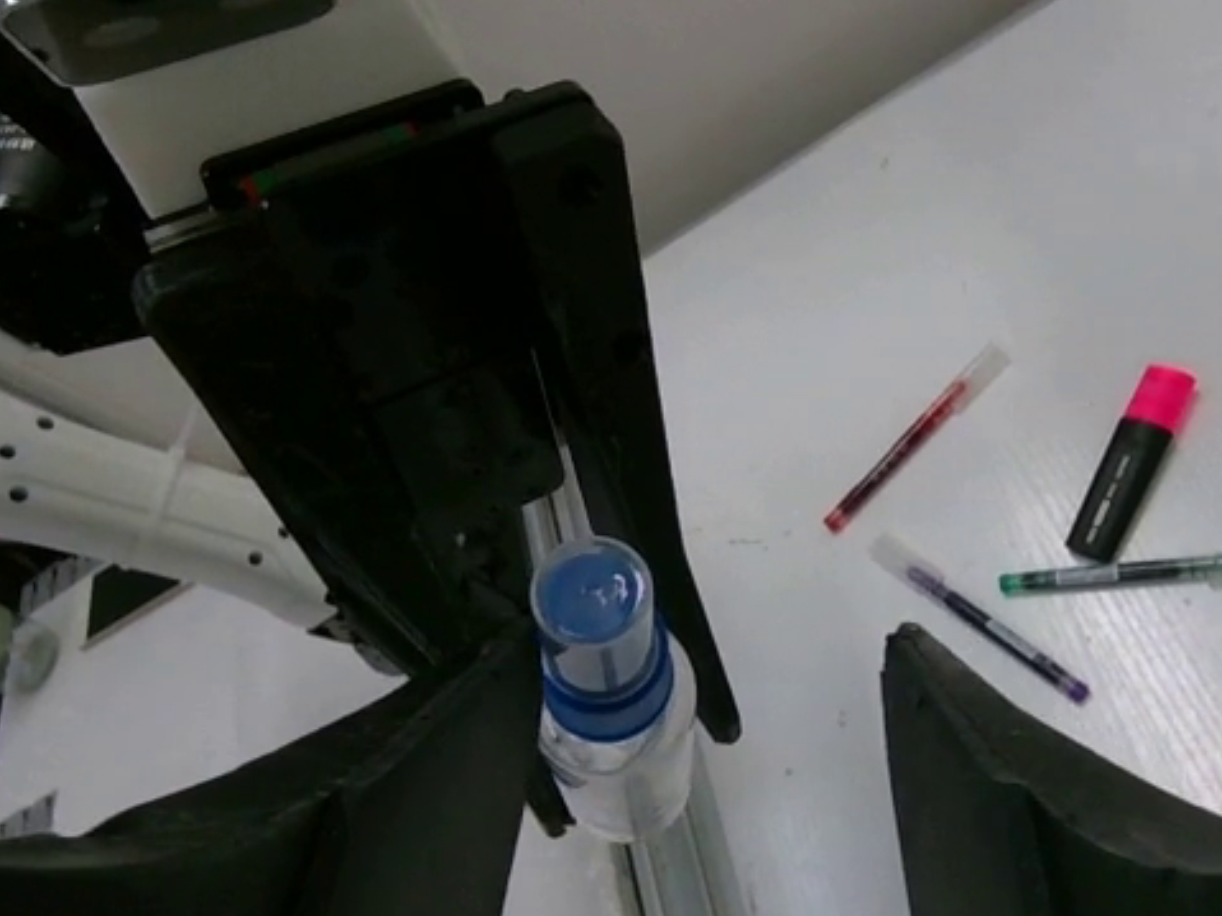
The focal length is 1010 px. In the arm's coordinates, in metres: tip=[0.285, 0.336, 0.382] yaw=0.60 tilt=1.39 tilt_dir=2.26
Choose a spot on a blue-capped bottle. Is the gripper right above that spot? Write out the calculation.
Blue-capped bottle: at (621, 697)
Where the gripper would land: (1103, 913)
Gap right in the picture: about -0.019 m
Gap up in the picture: about -0.004 m
Picture right, in the arm's axes = (cos(yaw), sin(yaw)) = (cos(0.60), sin(0.60)) = (0.825, 0.565)
Picture up, in the arm's axes = (-sin(yaw), cos(yaw)) = (-0.565, 0.825)
Move = gap right * picture right + gap up * picture up = -0.019 * (0.825, 0.565) + (-0.004) * (-0.565, 0.825) = (-0.013, -0.014) m
Target = tip + move = (0.285, 0.336) + (-0.013, -0.014) = (0.272, 0.322) m
Distance to move = sqrt((-0.013)^2 + (-0.014)^2) = 0.019 m
Lined up (within 0.02 m)? 0.019 < 0.02, so yes
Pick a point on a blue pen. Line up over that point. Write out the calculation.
Blue pen: at (894, 557)
Where the gripper would land: (1103, 913)
Gap right in the picture: about -0.082 m
Gap up in the picture: about 0.188 m
Picture right, in the arm's axes = (cos(yaw), sin(yaw)) = (cos(0.60), sin(0.60)) = (0.825, 0.565)
Picture up, in the arm's axes = (-sin(yaw), cos(yaw)) = (-0.565, 0.825)
Move = gap right * picture right + gap up * picture up = -0.082 * (0.825, 0.565) + 0.188 * (-0.565, 0.825) = (-0.174, 0.109) m
Target = tip + move = (0.285, 0.336) + (-0.174, 0.109) = (0.111, 0.445) m
Distance to move = sqrt((-0.174)^2 + 0.109^2) = 0.205 m
Lined up already (within 0.02 m)? 0.205 >= 0.02, so no
